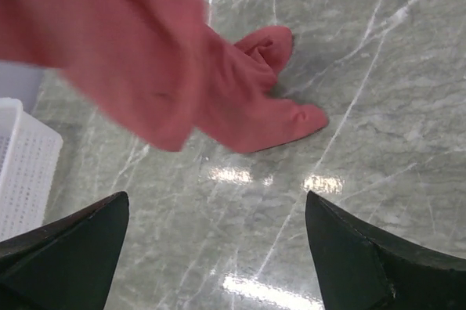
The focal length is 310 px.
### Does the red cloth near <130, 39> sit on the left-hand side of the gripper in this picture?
yes

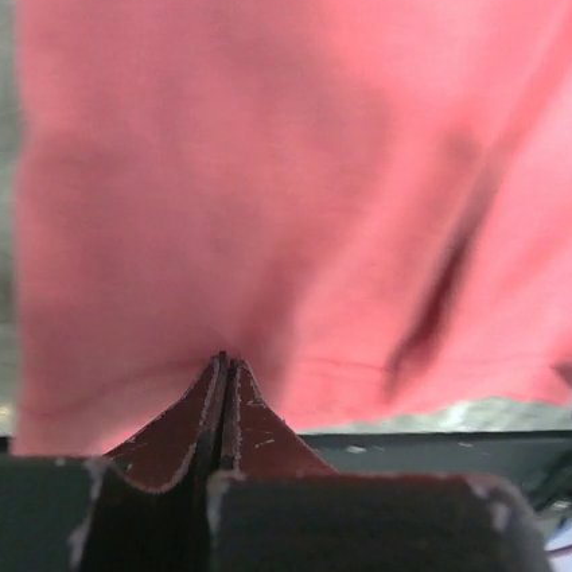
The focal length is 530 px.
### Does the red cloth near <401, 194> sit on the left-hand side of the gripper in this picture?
no

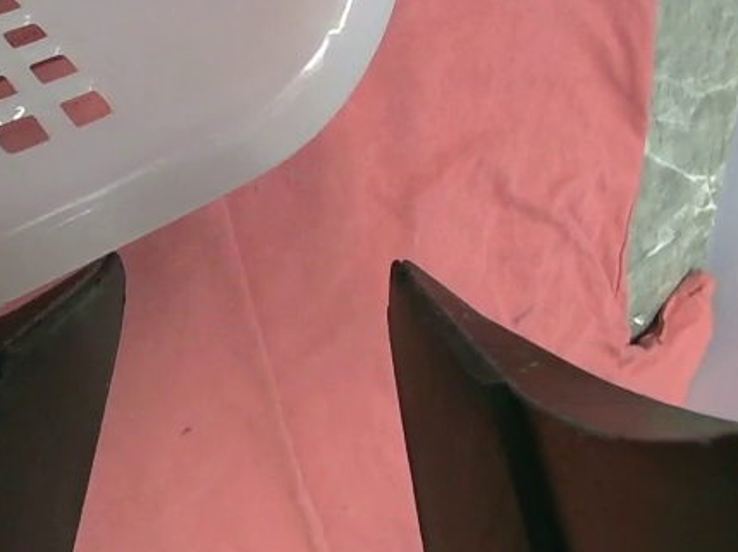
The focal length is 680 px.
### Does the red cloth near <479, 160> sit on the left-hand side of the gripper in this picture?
no

